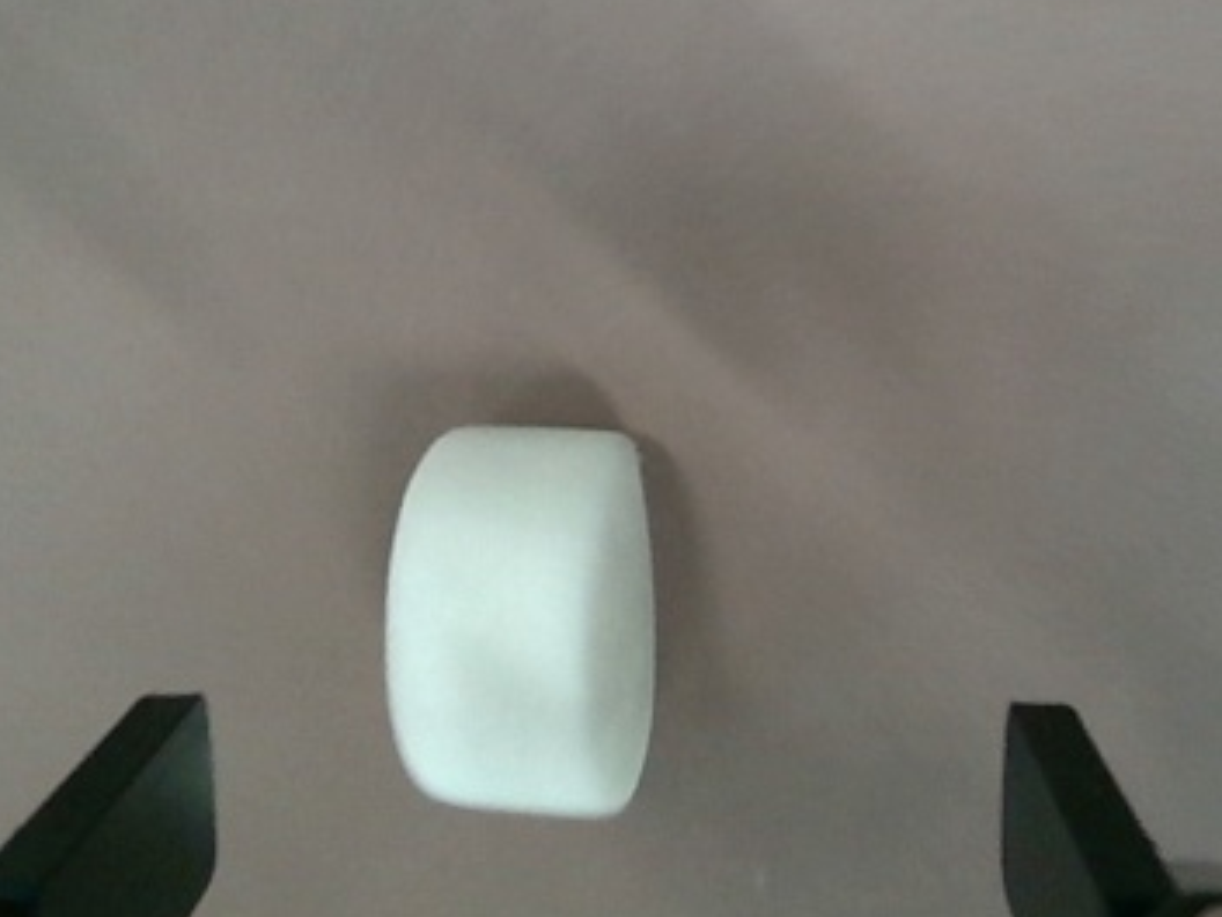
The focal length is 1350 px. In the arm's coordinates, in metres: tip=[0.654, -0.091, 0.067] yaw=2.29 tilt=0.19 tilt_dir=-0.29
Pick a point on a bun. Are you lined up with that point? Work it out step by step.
Bun: pixel (519, 616)
Spot straight below the gripper: (697, 553)
Gap right in the picture ≈ -0.019 m
Gap up in the picture ≈ 0.007 m (measured in the arm's xy plane; from this camera angle, the point appears below the landing spot)
Picture right, in the arm's axes = (cos(yaw), sin(yaw)) = (cos(2.29), sin(2.29)) = (-0.659, 0.752)
Picture up, in the arm's axes = (-sin(yaw), cos(yaw)) = (-0.752, -0.659)
Move = gap right × picture right + gap up × picture up = -0.019 × (-0.659, 0.752) + 0.007 × (-0.752, -0.659) = (0.007, -0.019) m
New position = tip + move = (0.654, -0.091) + (0.007, -0.019) = (0.661, -0.110) m
Length of the move = √(0.007² + (-0.019)²) = 0.02025 m
Lined up (within 0.02 m)? 0.02025 ≥ 0.02, so no
